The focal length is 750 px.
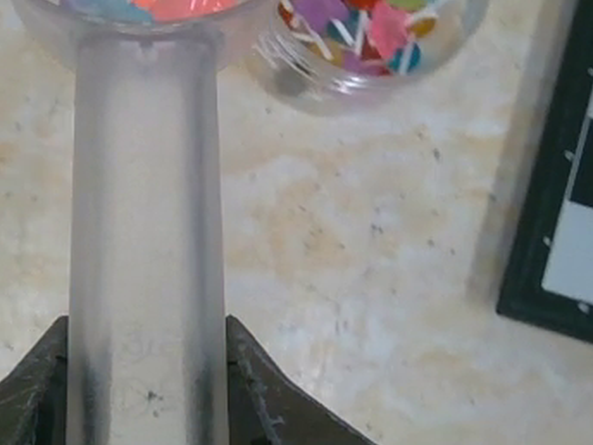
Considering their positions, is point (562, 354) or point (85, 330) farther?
point (562, 354)

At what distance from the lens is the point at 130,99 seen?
0.12 metres

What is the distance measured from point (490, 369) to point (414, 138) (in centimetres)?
10.2

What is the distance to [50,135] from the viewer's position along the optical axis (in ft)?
0.97

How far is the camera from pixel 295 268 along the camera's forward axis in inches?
12.34

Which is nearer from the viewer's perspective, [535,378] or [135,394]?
[135,394]

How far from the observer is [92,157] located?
117 mm

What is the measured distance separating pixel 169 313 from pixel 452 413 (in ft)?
0.78

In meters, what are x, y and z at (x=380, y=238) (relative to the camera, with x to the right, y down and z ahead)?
(0.033, 0.007, 0.322)

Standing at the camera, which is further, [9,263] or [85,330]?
[9,263]

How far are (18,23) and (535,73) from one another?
22.2 centimetres

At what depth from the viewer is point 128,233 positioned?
0.11 m

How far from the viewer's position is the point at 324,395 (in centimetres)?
31.3

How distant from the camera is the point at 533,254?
1.029 feet

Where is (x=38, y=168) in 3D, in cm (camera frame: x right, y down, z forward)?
(-10.6, -2.2, 29.3)

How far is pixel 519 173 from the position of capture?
0.34 metres

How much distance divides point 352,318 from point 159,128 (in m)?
0.21

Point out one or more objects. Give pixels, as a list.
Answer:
- clear plastic scoop [147, 152]
